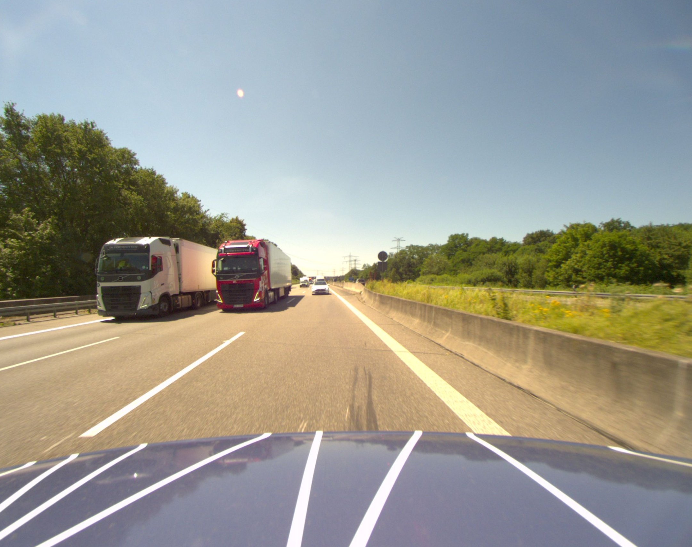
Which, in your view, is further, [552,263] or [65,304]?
[552,263]

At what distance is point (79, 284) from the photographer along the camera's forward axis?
65.3 feet

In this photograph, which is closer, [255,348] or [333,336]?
[255,348]

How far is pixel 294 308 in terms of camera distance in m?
16.8

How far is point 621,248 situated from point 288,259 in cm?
4416

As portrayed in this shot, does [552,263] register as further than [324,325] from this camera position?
Yes

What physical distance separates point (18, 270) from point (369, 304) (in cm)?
2168

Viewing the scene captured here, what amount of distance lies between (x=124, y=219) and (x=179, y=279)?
1366cm

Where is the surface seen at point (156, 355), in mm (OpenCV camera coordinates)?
(-4516, 1938, 6425)

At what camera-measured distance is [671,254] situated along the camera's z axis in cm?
4625

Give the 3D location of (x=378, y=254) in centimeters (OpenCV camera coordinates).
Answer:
(226, -139, 2221)

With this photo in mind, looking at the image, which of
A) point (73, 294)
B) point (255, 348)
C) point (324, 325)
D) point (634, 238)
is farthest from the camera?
point (634, 238)

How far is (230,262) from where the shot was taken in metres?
16.1

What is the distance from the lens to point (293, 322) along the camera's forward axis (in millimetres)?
11254

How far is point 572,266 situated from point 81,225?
60.0 metres

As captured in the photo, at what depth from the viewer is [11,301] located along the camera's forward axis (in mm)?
15004

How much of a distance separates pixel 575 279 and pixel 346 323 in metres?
48.1

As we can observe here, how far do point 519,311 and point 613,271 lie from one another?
4642 centimetres

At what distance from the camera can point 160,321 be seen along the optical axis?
12.6m

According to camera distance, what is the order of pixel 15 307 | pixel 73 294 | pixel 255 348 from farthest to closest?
pixel 73 294, pixel 15 307, pixel 255 348

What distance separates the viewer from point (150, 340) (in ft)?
27.1

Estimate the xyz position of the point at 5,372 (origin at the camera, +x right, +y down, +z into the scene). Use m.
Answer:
(-6.93, 2.01, 5.23)

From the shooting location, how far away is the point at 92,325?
1141 centimetres
